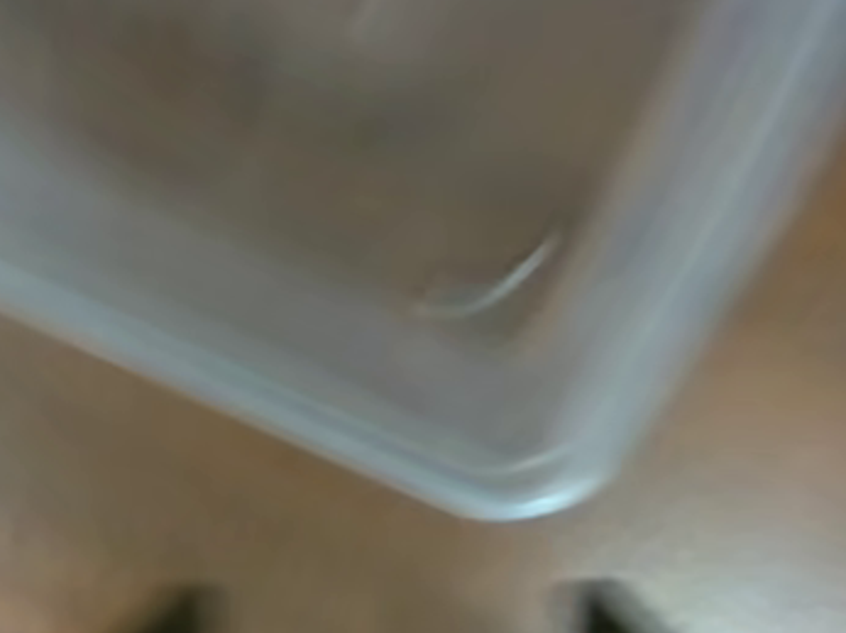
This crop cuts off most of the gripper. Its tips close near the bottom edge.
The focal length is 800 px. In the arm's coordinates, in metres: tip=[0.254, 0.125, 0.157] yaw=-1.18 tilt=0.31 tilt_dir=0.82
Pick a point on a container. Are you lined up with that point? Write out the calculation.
Container: pixel (363, 150)
Spot straight below the gripper: (450, 360)
Error right in the picture ≈ -0.029 m
Error up in the picture ≈ 0.068 m
Picture right, in the arm's axes = (cos(yaw), sin(yaw)) = (cos(-1.18), sin(-1.18)) = (0.381, -0.925)
Picture up, in the arm's axes = (-sin(yaw), cos(yaw)) = (0.925, 0.381)
Move = error right · picture right + error up · picture up = -0.029 · (0.381, -0.925) + 0.068 · (0.925, 0.381) = (0.052, 0.053) m
Target = tip + move = (0.254, 0.125) + (0.052, 0.053) = (0.306, 0.178) m
Distance to move = √(0.052² + 0.053²) = 0.074 m
Lined up (within 0.02 m)? 0.074 ≥ 0.02, so no
